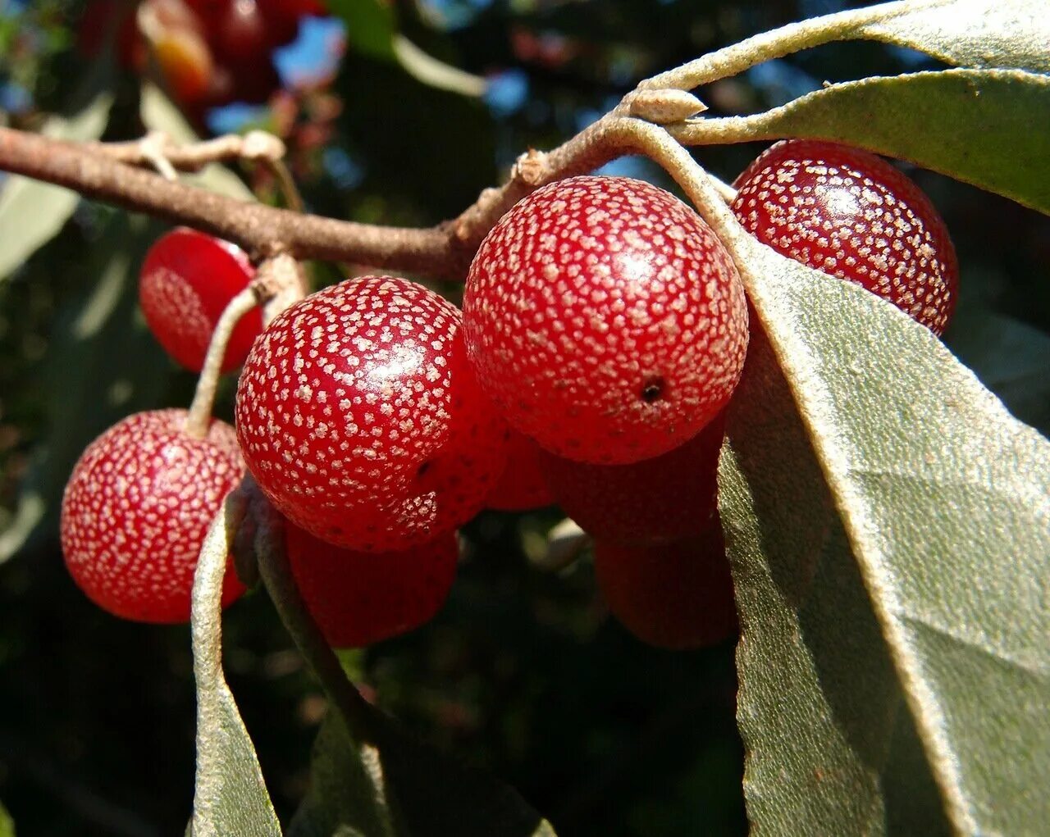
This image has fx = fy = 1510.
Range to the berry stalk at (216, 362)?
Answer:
Around 5 centimeters
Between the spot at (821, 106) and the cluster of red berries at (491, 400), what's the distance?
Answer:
Around 1 centimeter
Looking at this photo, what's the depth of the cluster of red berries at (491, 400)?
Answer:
Around 4 centimeters
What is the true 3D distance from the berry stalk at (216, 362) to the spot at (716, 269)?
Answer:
Around 2 centimeters
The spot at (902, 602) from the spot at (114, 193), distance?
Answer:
Around 3 centimeters
